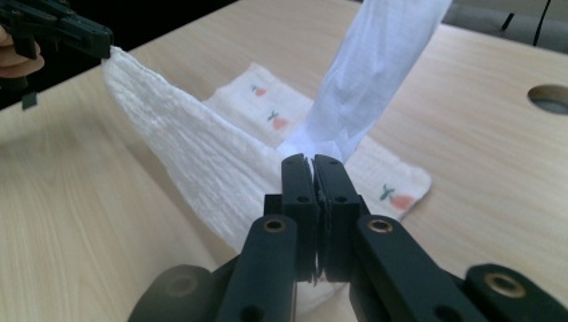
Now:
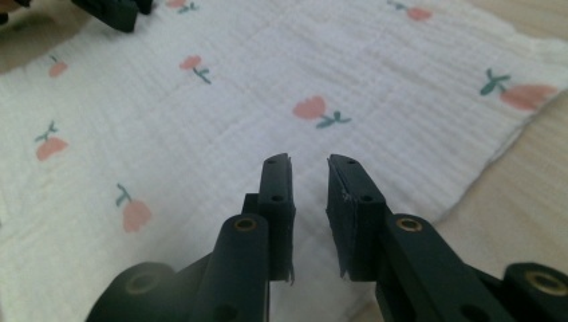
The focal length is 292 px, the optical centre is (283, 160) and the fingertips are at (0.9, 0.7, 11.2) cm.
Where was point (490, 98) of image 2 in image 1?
[384, 202]
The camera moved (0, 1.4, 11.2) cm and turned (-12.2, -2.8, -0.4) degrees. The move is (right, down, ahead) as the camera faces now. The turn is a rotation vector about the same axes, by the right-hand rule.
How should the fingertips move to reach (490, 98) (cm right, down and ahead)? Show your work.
Match in image 1: (384, 202)
Lens distortion: small
Corrected for the turn = (384, 202) rotated by (12.2, 2.8, 0.4) degrees = (399, 140)
Shift in x = 399 − 490 = -91 px
Pixels from centre = 399 − 283 = 116 px
Depth = (focal length × move right − pixels from centre × move ahead) / shift = (292 × 0 − 116 × 11.2) / (-91) = (0 − 1299.2) / (-91) = -1299.2 / (-91) = 14.3 cm
Right of the camera ≈ 10.3 cm
Down from the camera ≈ -3.1 cm
From the fingertips = (right, down, depth) − fingertips = (10.3, -3.1, 14.3) − (0.9, 0.7, 11.2) = (9.4, -3.8, 3.1) cm
Between the fingers? no
